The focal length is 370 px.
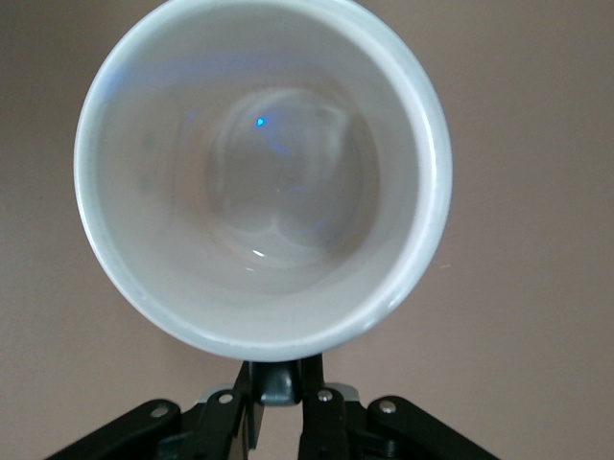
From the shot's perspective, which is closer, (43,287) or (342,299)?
(342,299)

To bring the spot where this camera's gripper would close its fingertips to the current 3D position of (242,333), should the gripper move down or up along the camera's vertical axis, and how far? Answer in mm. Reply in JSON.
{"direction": "up", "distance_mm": 31}

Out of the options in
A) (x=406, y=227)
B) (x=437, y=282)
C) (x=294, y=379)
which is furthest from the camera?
(x=437, y=282)

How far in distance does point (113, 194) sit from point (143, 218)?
0.01m

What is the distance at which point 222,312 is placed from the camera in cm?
11.2

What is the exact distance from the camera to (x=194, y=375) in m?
0.20

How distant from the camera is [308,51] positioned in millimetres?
124

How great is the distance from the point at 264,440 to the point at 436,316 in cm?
11.6

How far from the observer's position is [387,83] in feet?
0.33

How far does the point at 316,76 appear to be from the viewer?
145 millimetres

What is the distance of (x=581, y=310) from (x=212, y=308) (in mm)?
198

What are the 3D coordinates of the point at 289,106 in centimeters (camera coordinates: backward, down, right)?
(-17.1, -5.7, -0.9)

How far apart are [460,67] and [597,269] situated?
5.09 inches

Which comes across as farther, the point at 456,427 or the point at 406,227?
the point at 456,427

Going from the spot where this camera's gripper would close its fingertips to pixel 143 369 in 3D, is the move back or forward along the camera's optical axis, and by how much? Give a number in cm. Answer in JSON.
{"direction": "forward", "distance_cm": 3.3}

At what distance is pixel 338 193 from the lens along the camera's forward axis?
0.584ft

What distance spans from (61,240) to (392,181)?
0.17m

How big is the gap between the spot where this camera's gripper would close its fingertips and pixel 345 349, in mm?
46

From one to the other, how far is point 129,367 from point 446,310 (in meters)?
0.17

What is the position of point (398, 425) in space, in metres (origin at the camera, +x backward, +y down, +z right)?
(-0.100, 0.053, 0.024)

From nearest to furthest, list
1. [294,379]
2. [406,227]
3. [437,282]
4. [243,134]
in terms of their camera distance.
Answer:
[406,227]
[294,379]
[243,134]
[437,282]

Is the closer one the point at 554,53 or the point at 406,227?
the point at 406,227

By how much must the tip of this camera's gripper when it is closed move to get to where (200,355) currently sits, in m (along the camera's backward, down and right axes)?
(-0.033, 0.006, -0.047)

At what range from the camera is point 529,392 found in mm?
204

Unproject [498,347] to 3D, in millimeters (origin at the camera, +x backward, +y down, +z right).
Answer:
(-200, 63, 103)

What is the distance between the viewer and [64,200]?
18.5 centimetres

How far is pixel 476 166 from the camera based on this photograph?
0.19 metres
